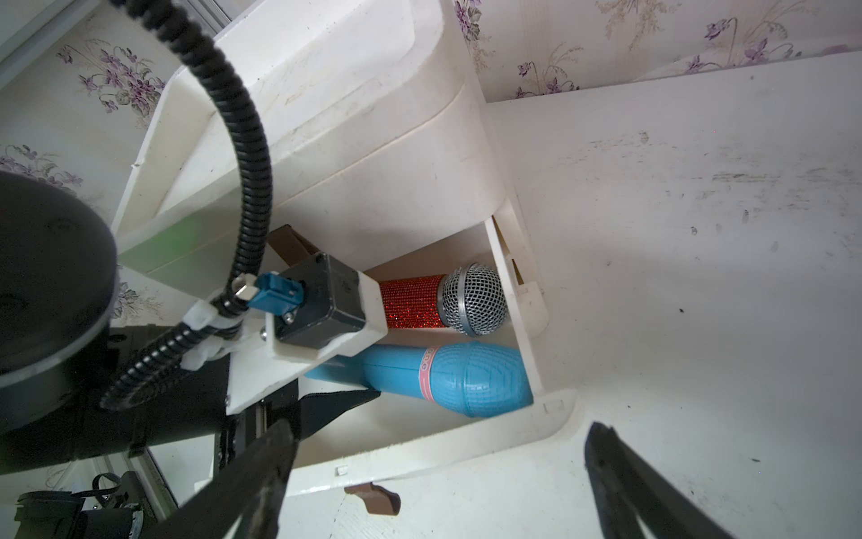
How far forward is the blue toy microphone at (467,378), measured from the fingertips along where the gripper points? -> 8.1 centimetres
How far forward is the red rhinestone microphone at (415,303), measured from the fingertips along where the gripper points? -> 13.9 centimetres
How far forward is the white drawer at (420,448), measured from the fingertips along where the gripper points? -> 4.1 centimetres
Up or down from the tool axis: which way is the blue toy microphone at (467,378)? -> down
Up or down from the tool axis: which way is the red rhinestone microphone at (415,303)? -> down
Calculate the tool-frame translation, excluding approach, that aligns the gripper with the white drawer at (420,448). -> left by 0.8 centimetres and down by 6.4 centimetres
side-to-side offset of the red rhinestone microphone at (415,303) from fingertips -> left by 1.7 centimetres
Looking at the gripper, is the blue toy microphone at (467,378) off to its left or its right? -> right
